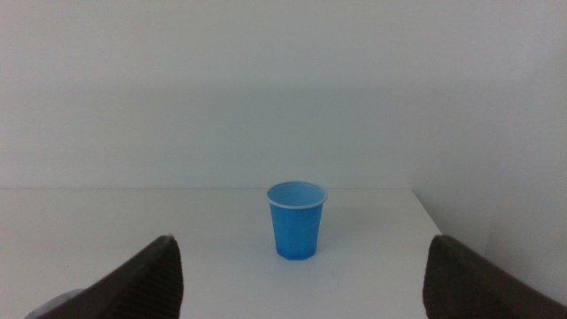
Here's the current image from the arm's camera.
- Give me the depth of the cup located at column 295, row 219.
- 17.7in.
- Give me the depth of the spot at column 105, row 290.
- 3.3in.
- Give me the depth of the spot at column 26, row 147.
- 25.0in.
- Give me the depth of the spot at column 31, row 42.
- 22.5in.
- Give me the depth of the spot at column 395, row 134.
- 25.5in.
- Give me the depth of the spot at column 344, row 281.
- 17.4in.
